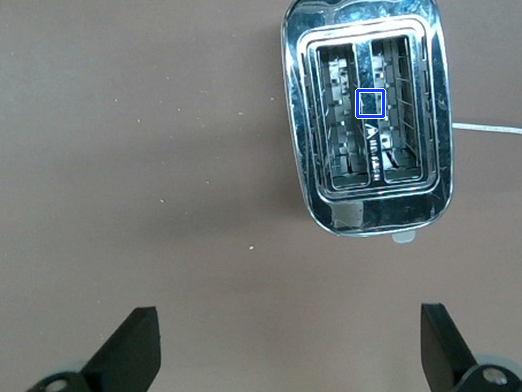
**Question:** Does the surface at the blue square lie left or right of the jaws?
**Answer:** Easy: right.

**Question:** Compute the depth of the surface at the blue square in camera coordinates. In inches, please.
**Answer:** 16.5 in.

